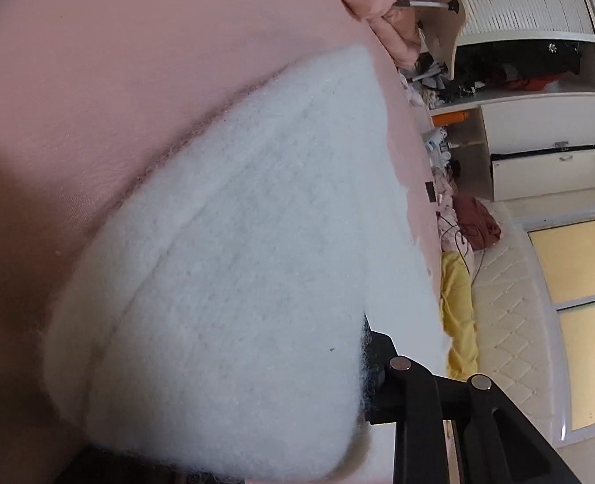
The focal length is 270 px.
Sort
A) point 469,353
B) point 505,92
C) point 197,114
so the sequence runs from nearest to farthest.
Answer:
point 197,114 < point 469,353 < point 505,92

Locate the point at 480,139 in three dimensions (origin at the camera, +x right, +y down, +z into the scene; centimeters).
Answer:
(108.0, -61.7, 125.4)

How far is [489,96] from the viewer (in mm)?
1026

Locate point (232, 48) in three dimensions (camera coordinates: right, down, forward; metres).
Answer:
(-0.025, -0.070, 0.078)

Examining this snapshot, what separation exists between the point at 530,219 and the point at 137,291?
6.017 ft

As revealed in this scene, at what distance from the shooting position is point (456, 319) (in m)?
0.657

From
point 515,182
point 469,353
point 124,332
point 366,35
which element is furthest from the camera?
point 515,182

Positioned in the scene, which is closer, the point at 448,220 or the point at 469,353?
the point at 469,353

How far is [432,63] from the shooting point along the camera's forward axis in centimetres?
100.5

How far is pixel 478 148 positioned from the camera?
1.360 m

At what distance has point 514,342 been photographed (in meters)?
0.772

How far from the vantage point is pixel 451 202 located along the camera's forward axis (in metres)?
1.197

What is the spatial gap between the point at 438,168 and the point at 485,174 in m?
0.435

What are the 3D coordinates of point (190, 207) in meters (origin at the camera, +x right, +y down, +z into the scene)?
(-0.026, -0.008, 0.061)

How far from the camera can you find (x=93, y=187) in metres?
0.040

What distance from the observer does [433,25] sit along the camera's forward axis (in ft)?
2.403

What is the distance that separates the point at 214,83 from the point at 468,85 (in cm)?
162.6

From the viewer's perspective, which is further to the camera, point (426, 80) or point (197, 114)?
point (426, 80)

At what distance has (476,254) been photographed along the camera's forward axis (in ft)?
3.905

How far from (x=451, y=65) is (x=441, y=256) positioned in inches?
31.69

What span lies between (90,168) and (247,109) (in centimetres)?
5.4

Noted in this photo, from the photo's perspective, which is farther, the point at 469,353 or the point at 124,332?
the point at 469,353

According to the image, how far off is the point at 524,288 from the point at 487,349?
1.187 feet
